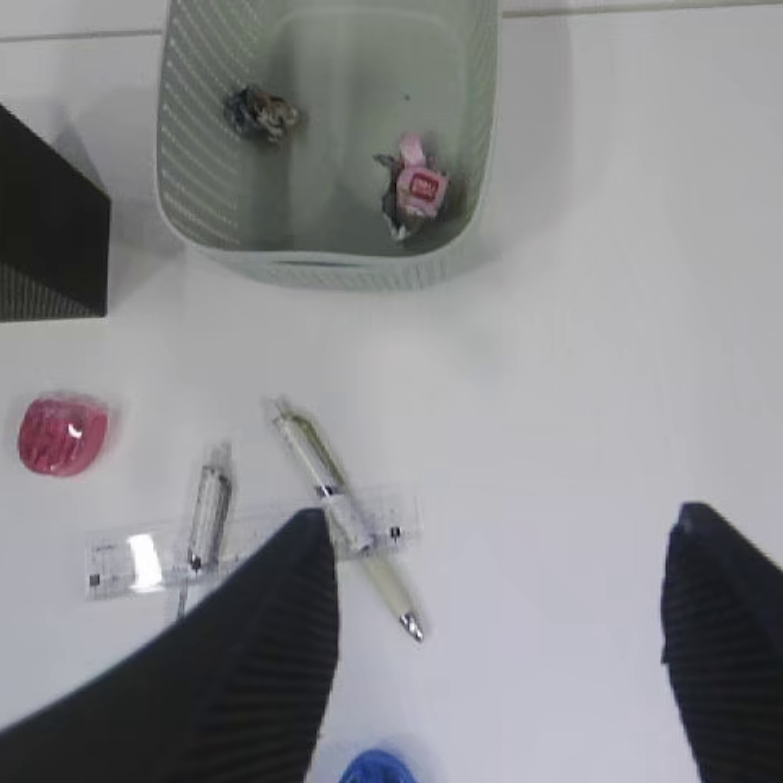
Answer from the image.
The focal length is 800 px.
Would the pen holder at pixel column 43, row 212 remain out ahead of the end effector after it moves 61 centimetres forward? No.
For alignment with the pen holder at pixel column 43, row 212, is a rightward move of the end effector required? No.
